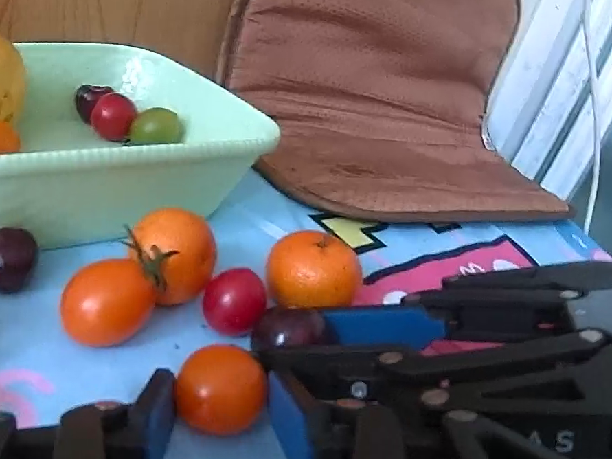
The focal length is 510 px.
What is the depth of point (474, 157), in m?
0.481
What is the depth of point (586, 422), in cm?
8.9
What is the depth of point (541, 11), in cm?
49.7
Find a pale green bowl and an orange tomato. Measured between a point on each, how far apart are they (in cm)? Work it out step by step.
Pale green bowl: pixel (73, 189), depth ≈ 18.2 cm
Orange tomato: pixel (107, 300), depth ≈ 16.4 cm
Gap across the image ≈ 4.3 cm
Depth gap = 18.2 − 16.4 = 1.8 cm
Distance = √(gap across the image² + depth gap²) = √(4.3² + 1.8²) = 4.7 cm
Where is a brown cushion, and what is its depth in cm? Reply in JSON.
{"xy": [371, 27], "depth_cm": 39.1}
